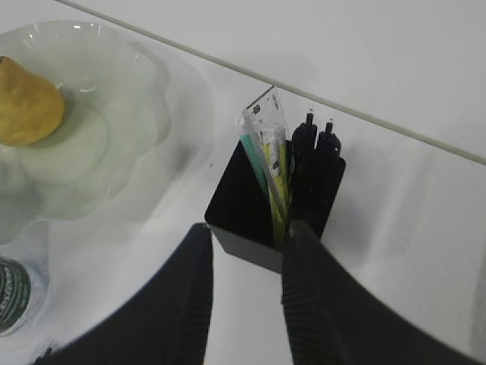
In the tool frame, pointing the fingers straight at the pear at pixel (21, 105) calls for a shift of 0.197 metres to the left and 0.047 metres down.
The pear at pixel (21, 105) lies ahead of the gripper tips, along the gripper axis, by 0.262 metres.
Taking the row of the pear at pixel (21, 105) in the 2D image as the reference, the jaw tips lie below it.
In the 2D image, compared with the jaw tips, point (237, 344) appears lower.
